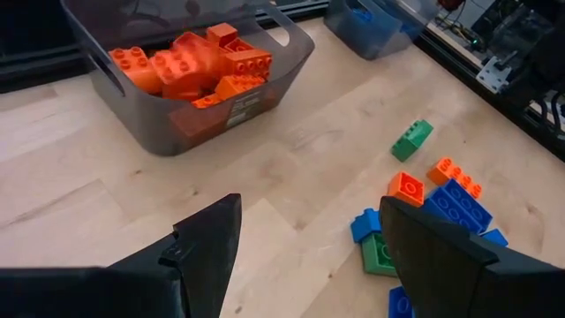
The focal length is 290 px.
Prompt: For the fingers to point straight at the bin @ column 112, row 23, how much horizontal and vertical travel is needed (mm)? Answer in a sentence.
Response: To face the bin @ column 112, row 23 head-on, the hand should translate 173 millimeters to the left and 87 millimeters up.

Prompt: From the jaws, how far left or right is the green block @ column 377, row 261 (mm)? Answer in a sentence.
Response: To be in line with the green block @ column 377, row 261, the fingertips should slide 72 millimeters to the right.

Prompt: how far is the green block @ column 377, row 261 in front of gripper along the direction its pointing
In mm, please. Answer in a sentence.
Response: The approach depth from the fingertips to the green block @ column 377, row 261 is about 112 millimeters.

Prompt: In this picture, how far from the camera is the orange brick @ column 404, row 185 (mm)? Answer in a sentence.
Response: From the viewpoint of this photo, the orange brick @ column 404, row 185 is 321 millimeters away.

Prompt: As viewed from the wrist camera, by how much is the green block @ column 377, row 261 above or below the gripper's line (mm)? Answer in a sentence.
Response: To bring the jaws onto the green block @ column 377, row 261 vertically in the wrist view, the gripper should travel 115 millimeters down.

Prompt: Checking alignment with the orange brick @ column 404, row 185: does the arm go left or right? Answer in a sentence.
Response: The lateral correction needed for the orange brick @ column 404, row 185 is to the right.

